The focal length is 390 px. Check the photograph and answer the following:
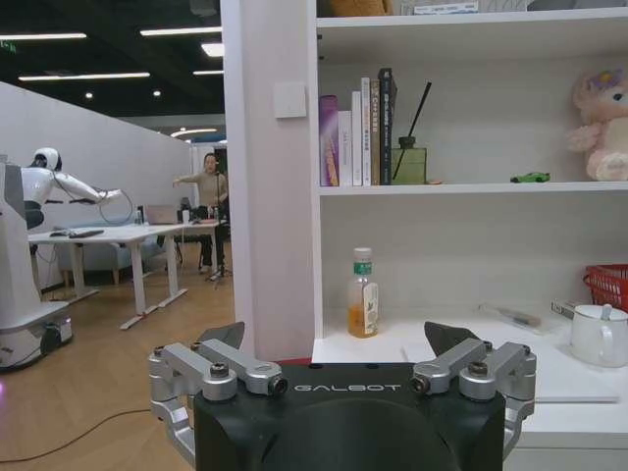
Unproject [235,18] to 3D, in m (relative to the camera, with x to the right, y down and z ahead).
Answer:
(-0.212, -0.591, 1.017)

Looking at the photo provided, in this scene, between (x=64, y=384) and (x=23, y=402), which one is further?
(x=64, y=384)

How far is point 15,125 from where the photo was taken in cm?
369.9

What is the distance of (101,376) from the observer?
2298mm

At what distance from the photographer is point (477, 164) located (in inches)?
40.95

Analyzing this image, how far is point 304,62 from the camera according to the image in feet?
3.390

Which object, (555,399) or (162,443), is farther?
(162,443)

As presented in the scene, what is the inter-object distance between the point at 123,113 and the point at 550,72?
678.3 centimetres

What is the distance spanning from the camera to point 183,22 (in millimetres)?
5613

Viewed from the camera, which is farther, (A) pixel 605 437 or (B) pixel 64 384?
(B) pixel 64 384

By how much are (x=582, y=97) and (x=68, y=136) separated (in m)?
4.936

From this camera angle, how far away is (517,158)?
1033 mm

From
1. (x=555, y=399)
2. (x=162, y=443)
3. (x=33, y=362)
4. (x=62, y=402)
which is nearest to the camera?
(x=555, y=399)

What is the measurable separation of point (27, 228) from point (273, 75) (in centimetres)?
234.2

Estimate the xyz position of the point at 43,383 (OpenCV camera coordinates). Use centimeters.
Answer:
(-157.9, 83.1, 223.0)

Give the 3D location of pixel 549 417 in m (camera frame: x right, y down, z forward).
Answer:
(0.347, 0.261, 0.565)

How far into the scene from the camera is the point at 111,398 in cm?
204.9

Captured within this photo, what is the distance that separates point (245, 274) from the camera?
110.6 cm

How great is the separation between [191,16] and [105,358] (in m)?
5.023

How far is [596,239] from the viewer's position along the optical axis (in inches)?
41.50

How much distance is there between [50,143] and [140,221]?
3.966 feet

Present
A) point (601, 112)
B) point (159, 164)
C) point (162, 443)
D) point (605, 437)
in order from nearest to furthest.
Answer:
1. point (605, 437)
2. point (601, 112)
3. point (162, 443)
4. point (159, 164)

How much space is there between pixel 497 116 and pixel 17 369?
9.666 feet
